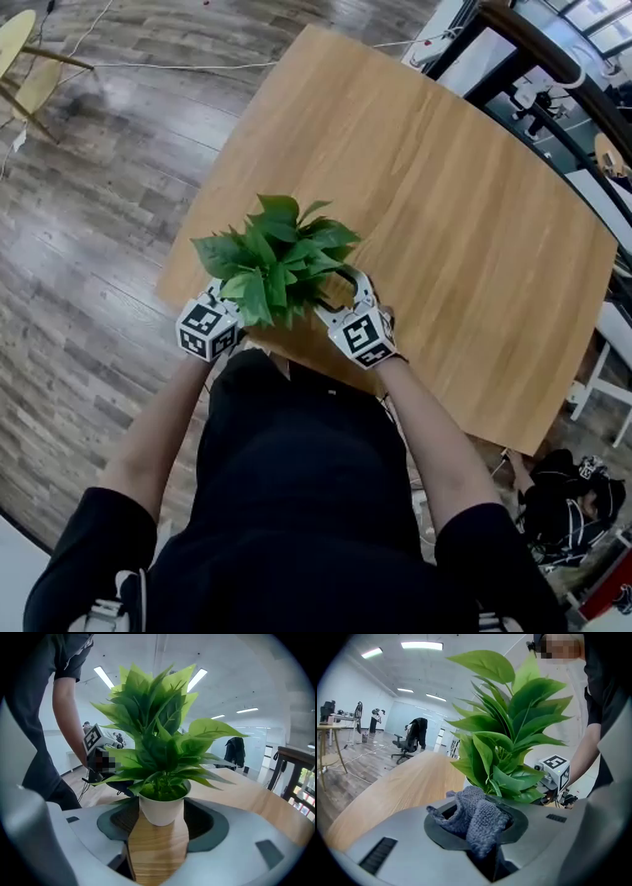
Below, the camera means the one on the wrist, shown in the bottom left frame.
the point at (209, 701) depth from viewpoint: 327.7 cm
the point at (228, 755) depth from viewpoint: 130.4 cm
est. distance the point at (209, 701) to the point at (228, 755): 432.0 cm
